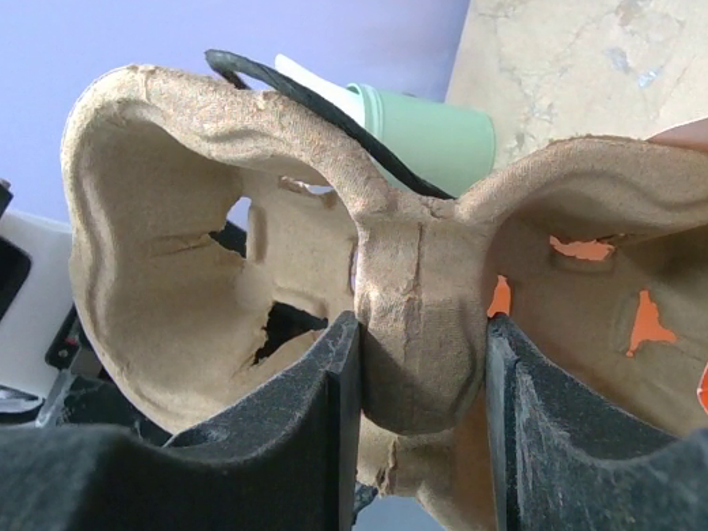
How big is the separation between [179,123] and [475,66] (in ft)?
2.012

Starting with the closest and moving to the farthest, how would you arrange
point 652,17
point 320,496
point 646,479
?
point 646,479, point 320,496, point 652,17

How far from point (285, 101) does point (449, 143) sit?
20.54 inches

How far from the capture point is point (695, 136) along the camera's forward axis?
13.2cm

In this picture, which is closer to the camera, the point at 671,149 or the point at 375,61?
the point at 671,149

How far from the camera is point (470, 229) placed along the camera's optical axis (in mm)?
133

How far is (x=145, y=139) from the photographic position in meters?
0.165

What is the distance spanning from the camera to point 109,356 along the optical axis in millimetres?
184

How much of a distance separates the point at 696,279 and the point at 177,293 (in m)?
0.154

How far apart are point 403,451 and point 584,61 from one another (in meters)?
0.474

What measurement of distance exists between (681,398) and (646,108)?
35.7cm

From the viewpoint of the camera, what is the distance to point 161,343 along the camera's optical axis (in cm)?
19.0

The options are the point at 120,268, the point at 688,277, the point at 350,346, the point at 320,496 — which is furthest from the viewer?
the point at 120,268

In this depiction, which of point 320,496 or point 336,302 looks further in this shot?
point 336,302

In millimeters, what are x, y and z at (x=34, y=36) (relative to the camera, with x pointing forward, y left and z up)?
(632, 316, 230)

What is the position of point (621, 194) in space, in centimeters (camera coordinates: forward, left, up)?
(13.1, -6.2, 1.7)

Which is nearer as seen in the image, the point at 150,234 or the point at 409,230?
the point at 409,230

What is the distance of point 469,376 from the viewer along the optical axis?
0.139 metres

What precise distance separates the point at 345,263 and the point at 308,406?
0.098 meters

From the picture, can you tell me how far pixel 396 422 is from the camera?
0.142 metres

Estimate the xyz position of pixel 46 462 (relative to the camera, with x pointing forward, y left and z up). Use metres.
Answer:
(0.036, 0.017, -0.011)

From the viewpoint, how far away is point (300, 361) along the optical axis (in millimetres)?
110

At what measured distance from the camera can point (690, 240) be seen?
14.9 centimetres
